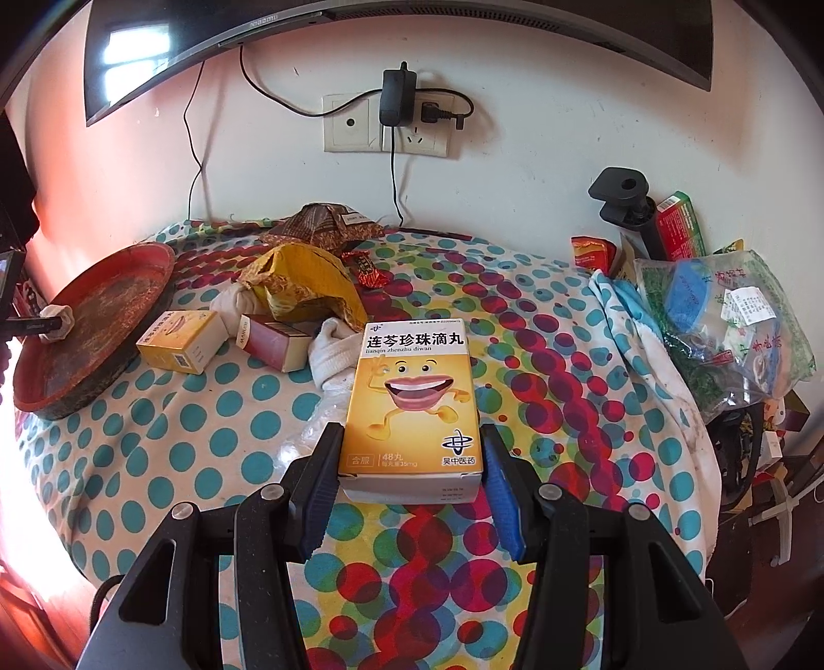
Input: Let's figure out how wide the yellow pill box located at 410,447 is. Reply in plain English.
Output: Width-wise, the yellow pill box located at 410,447 comes in at 4.7 centimetres.
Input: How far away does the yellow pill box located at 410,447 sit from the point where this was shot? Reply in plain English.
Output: The camera is separated from the yellow pill box located at 410,447 by 10.4 centimetres.
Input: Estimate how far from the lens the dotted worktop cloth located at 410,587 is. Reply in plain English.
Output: The distance between the lens and the dotted worktop cloth located at 410,587 is 14.0 centimetres.
